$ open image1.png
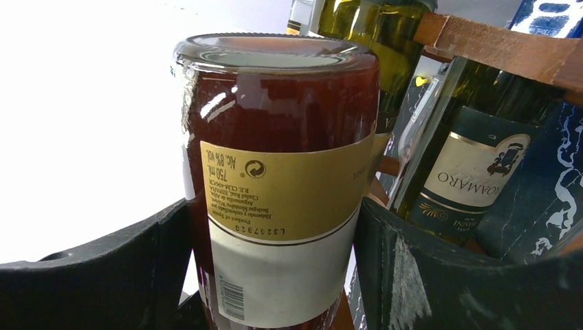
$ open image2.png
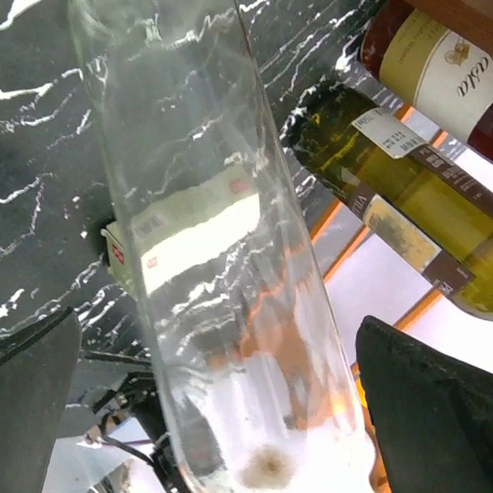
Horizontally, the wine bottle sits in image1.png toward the right.
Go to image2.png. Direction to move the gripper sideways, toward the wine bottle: right.
